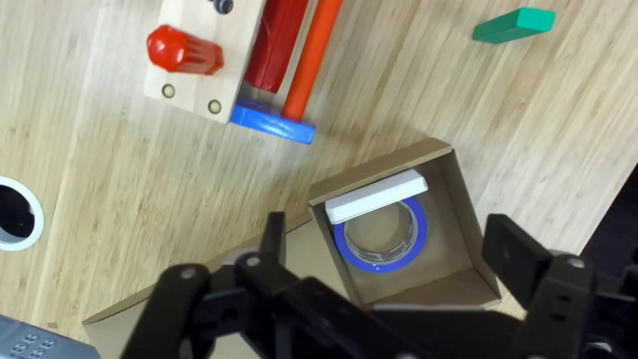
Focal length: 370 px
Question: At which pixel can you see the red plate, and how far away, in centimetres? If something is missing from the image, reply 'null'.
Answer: null

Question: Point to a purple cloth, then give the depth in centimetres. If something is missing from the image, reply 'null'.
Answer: null

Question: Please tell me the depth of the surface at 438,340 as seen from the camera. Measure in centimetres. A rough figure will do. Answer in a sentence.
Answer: The estimated depth of the surface at 438,340 from the camera is 9 centimeters.

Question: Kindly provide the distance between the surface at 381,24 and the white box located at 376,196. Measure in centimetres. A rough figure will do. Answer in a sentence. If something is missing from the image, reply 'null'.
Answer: From the surface at 381,24 to the white box located at 376,196 it is 19 centimeters.

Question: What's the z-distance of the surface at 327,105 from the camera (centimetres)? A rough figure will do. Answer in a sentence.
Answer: In this image, the depth of the surface at 327,105 is roughly 41 centimeters.

